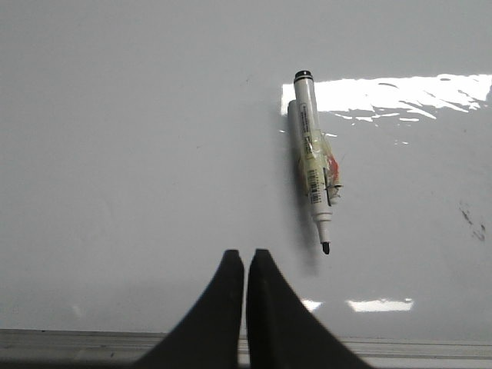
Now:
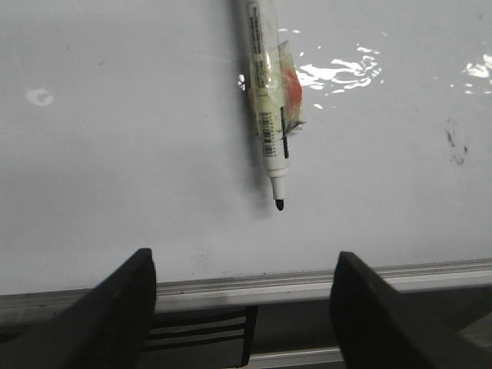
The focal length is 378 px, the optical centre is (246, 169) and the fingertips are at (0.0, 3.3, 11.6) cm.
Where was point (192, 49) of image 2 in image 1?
[260, 140]
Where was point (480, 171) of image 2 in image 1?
out of view
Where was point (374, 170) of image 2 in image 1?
[405, 238]
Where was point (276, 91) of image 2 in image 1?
[319, 156]
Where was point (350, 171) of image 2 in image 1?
[384, 237]
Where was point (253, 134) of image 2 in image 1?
[303, 197]
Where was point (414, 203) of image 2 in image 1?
[448, 272]
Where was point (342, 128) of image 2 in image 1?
[373, 202]
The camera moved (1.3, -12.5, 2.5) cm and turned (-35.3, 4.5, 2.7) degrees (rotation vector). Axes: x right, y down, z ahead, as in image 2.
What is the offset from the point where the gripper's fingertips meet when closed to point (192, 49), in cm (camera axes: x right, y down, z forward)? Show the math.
Same point in image 1: (260, 140)
Lens distortion: small
Without the rotation = (260, 140) rotated by (35.3, -4.5, -2.7) degrees = (220, -145)
Parallax in y = -145 - 49 = -194 px
Pixels from centre = -145 - 169 = -314 px
Depth = (focal length * move down - pixels from centre * move ahead) / parallax = (378 * (-12.5) - (-314) * 2.5) / (-194) = (-4725 - (-785)) / (-194) = -3940 / (-194) = 20.3 cm
Right of the camera = (x - centre x) * depth / focal length = (192 - 246) * 20.3 / 378 = -2.9 cm
Down from the camera = (y - centre y) * depth / focal length = (49 - 169) * 20.3 / 378 = -6.4 cm
From the fingertips = (right, down, depth) - fingertips = (-2.9, -6.4, 20.3) - (0.0, 3.3, 11.6) = (-2.9, -9.7, 8.7) cm
Is that point where the fingertips would close? no
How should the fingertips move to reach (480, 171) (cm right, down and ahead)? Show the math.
Same point in image 1: out of view, so can't triangulate
Depth by eye: about 24.0 cm
Right of the camera: about 14.6 cm
Down from the camera: about 0.1 cm
From the fingertips = (right, down, depth) - fingertips = (14.6, 0.1, 24.0) - (0.0, 3.3, 11.6) = (14.6, -3.2, 12.4) cm
Is that point where the fingertips would close? no
